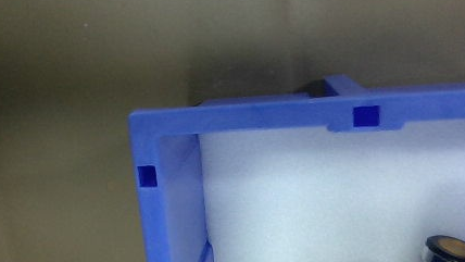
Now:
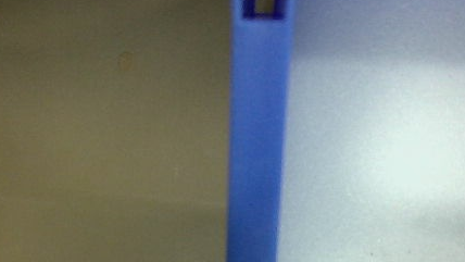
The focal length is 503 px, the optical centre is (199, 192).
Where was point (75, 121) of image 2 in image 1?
[85, 228]
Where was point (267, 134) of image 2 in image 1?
[171, 252]
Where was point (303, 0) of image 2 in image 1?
[210, 137]
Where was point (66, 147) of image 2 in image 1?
[82, 246]
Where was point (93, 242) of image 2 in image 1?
out of view
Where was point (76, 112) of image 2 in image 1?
[85, 223]
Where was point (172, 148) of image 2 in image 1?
hidden
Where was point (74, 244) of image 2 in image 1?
out of view
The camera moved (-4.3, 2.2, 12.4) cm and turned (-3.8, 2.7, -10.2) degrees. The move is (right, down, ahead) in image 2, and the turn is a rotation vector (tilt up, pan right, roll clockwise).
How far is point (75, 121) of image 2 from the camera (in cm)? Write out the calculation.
Same point in image 1: (85, 228)
Lens distortion: small
Without the rotation = (85, 228) rotated by (3.8, -2.7, 10.2) degrees = (58, 172)
Shift in y = 172 - 121 = 51 px
Pixels from centre = 172 - 192 = -20 px
Depth = (focal length * move down - pixels from centre * move ahead) / shift = (503 * 2.2 - (-20) * 12.4) / 51 = (1106.6 - (-248)) / 51 = 1354.6 / 51 = 26.6 cm
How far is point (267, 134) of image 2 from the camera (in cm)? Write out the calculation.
Same point in image 1: (171, 252)
Lens distortion: small
Without the rotation = (171, 252) rotated by (3.8, -2.7, 10.2) degrees = (140, 211)
Shift in x = 140 - 267 = -127 px
Pixels from centre = 140 - 199 = -59 px
Depth = (focal length * move right - pixels from centre * move ahead) / shift = (503 * (-4.3) - (-59) * 12.4) / (-127) = (-2162.9 - (-731.6)) / (-127) = -1431.3 / (-127) = 11.3 cm
